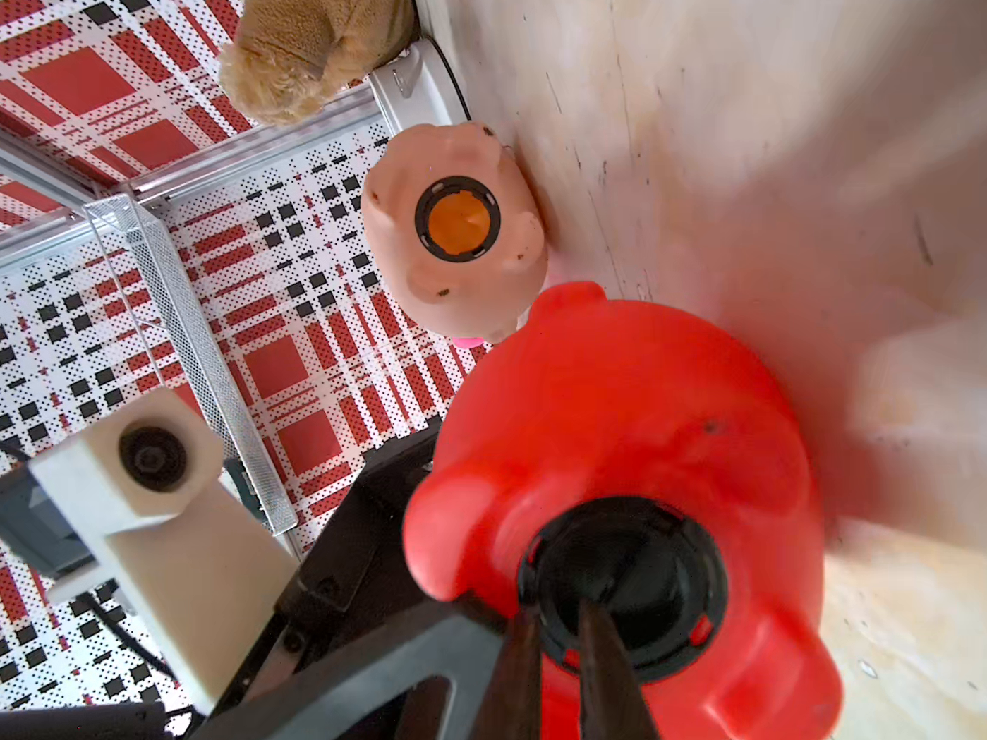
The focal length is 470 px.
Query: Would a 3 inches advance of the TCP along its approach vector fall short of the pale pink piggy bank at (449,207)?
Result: yes
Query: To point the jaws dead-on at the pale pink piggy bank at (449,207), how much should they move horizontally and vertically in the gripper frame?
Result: Shift 2.3 inches to the left and 1.9 inches up.
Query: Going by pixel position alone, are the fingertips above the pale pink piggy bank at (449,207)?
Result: No.
